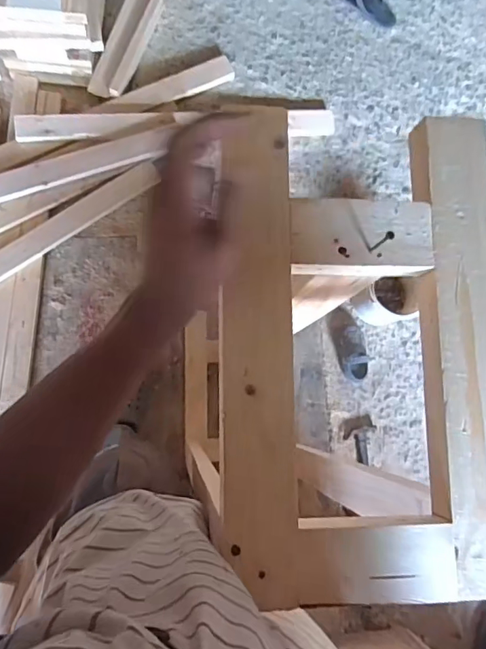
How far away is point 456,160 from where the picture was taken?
474 millimetres

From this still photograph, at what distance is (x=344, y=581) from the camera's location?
1.322 ft

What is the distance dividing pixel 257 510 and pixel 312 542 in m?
0.055

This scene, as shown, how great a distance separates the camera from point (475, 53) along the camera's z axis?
1.712 meters

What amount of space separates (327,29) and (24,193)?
3.705 feet

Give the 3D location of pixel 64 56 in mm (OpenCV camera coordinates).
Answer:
(-493, -738, 1336)

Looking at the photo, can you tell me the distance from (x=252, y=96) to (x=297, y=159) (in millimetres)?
241

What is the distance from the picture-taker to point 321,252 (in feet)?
1.443

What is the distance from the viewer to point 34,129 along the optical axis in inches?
52.92

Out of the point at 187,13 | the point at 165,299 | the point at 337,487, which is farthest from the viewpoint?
the point at 187,13

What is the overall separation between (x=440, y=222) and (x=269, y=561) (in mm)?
338

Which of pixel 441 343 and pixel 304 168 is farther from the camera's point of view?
pixel 304 168

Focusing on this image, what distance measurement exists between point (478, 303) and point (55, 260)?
1.218 m

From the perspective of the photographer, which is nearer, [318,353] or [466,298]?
[466,298]

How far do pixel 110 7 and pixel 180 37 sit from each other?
0.847ft

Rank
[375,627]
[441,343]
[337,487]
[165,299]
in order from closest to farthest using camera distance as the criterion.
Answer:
[165,299], [441,343], [337,487], [375,627]

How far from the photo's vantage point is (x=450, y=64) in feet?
5.570

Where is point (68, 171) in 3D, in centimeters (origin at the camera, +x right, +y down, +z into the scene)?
(-50.6, -44.2, 139.7)

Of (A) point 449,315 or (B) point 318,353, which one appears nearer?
(A) point 449,315

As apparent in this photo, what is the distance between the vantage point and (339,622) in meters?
1.373

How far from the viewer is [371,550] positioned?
0.408 m

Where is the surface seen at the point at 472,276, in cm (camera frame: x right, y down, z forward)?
(21.3, -4.4, 45.9)

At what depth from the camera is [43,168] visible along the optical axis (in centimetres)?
136.1
